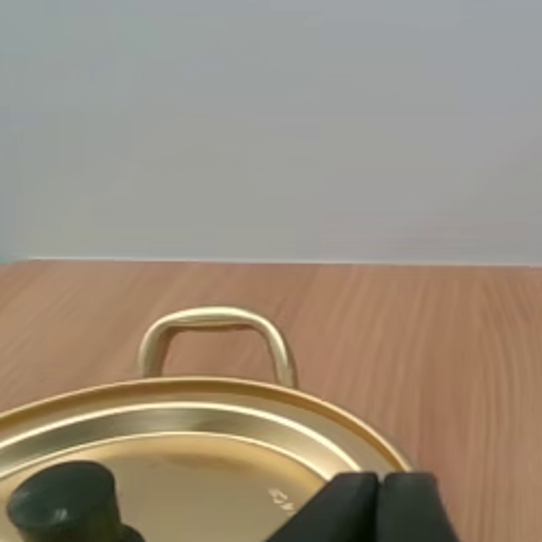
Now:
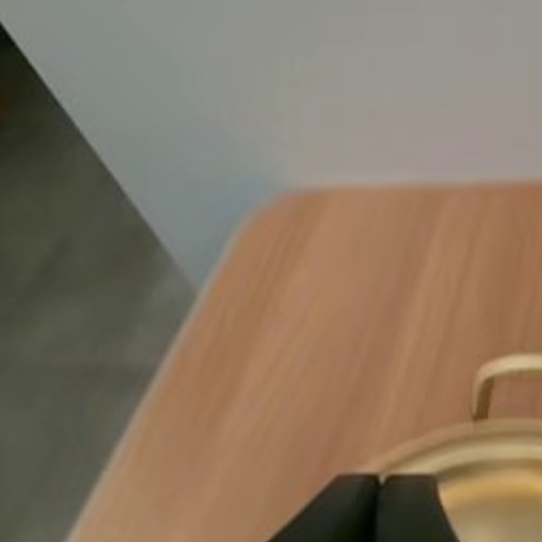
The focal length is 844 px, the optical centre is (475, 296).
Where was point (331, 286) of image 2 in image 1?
[27, 338]
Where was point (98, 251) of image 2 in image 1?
out of view
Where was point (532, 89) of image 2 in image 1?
[279, 158]
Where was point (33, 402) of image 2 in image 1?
out of view
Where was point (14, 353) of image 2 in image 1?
out of view
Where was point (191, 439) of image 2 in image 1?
out of view
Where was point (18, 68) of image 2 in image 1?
out of view
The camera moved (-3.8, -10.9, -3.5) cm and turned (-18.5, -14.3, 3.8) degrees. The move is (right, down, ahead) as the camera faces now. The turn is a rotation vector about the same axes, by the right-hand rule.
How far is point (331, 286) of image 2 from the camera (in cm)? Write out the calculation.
Match in image 1: (27, 338)
Lens distortion: small
With the camera's turn undone = (27, 338) rotated by (18.5, 14.3, -3.8) degrees = (257, 89)
Parallax in y = 89 - 286 = -197 px
Pixels from centre = 89 - 296 = -207 px
Depth = (focal length * move down - pixels from centre * move ahead) / parallax = (844 * (-10.9) - (-207) * (-3.5)) / (-197) = (-9199.6 - 724.5) / (-197) = -9924.1 / (-197) = 50.4 cm
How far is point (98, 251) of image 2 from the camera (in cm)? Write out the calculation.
Match in image 1: out of view, so can't triangulate
Depth: about 181.1 cm
